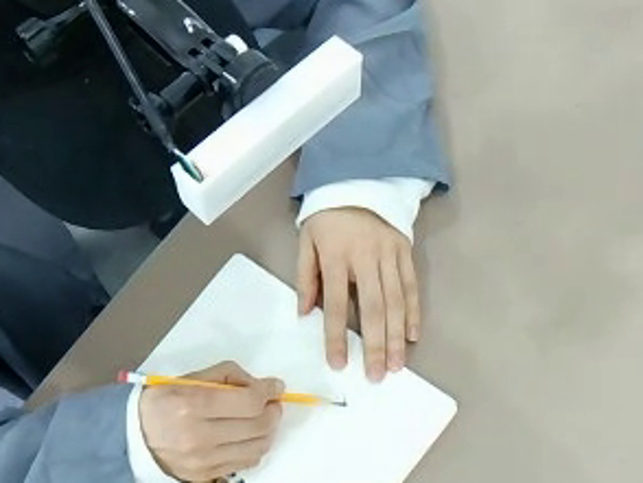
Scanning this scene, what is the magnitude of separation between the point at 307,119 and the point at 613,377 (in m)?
0.363

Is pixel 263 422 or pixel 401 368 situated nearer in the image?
pixel 263 422

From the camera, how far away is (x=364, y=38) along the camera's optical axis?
2.041 ft

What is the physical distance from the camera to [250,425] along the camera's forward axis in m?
0.493

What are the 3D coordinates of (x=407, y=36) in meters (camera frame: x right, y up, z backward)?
(0.072, 0.170, -0.637)

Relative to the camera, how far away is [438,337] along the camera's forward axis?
56.2 centimetres

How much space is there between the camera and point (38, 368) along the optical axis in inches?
26.91

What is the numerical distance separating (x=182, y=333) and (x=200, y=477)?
0.131m

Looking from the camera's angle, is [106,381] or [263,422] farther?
[106,381]

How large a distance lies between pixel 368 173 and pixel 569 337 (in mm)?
188

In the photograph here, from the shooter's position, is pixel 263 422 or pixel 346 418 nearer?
pixel 263 422

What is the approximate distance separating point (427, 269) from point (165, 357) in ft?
0.680

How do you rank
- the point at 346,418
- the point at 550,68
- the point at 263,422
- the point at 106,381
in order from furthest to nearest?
the point at 550,68 > the point at 106,381 > the point at 346,418 > the point at 263,422

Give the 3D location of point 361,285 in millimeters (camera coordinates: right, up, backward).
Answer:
(28, -30, -551)

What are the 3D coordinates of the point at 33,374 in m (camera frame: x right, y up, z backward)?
(-0.263, -0.118, -0.684)

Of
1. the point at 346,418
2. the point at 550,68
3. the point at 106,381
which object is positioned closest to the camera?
the point at 346,418

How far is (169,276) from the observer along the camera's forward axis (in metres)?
0.617

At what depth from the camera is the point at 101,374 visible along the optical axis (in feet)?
1.929

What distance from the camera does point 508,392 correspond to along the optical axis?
0.537 metres

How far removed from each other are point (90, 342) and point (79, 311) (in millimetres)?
88

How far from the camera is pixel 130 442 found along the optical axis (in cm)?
49.6

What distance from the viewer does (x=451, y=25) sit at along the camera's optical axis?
69.2 cm

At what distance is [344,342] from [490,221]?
5.92 inches
